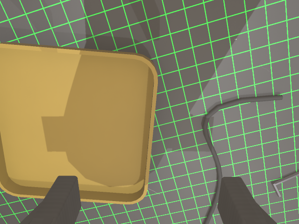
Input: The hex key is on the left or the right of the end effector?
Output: Right.
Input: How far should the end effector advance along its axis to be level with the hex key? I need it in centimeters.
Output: 9.1 cm.
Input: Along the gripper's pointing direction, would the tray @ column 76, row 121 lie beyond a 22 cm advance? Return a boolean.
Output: False
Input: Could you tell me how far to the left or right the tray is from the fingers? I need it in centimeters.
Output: Left: 6.3 cm.
